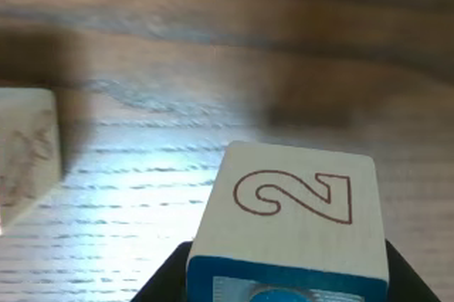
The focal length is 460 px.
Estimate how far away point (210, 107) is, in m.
0.128
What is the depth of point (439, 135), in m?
0.127
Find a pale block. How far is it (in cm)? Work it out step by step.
Location: (288, 263)
Edge pixels: (190, 252), (385, 252)
Size in pixels = 385 - 190 = 195 px
Actual size ≈ 3.1 cm
Depth = focal length · actual size / size in pixels = 460 · 3.1 / 195 = 7.3 cm
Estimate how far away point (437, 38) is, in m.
0.122
